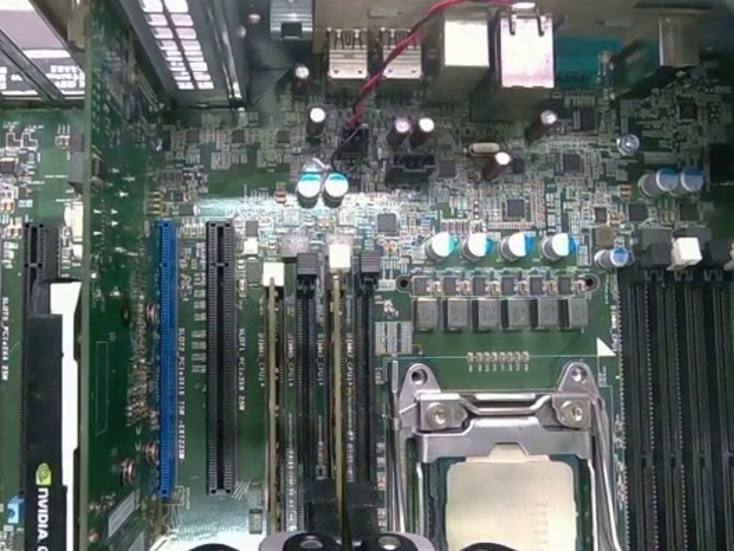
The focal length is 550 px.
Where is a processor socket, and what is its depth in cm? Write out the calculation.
Position in the image: (508, 482)
Endpoints: (389, 478), (612, 476)
Span in the image = √((612 − 389)² + (478 − 476)²) = 223 px
True span ≈ 7.6 cm
Depth = focal length × true span / span in the image = 550 × 7.6 / 223 = 18.7 cm
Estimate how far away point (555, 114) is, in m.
0.185
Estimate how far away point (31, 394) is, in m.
0.119
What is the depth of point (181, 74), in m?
0.170
